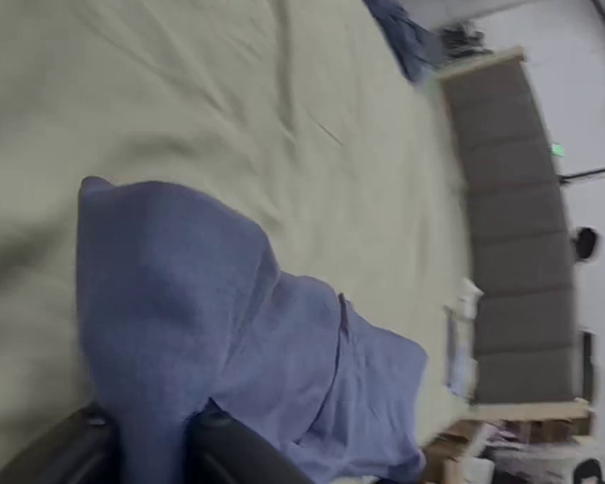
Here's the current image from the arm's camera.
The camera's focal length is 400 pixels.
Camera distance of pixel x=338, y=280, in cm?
around 37.5 centimeters
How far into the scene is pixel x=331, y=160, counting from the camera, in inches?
around 15.6 inches
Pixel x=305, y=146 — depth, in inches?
around 13.9 inches
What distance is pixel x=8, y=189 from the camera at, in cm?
around 12.3 centimeters
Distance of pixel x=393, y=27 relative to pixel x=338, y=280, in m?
around 0.670 meters
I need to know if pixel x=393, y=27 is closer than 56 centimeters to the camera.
no
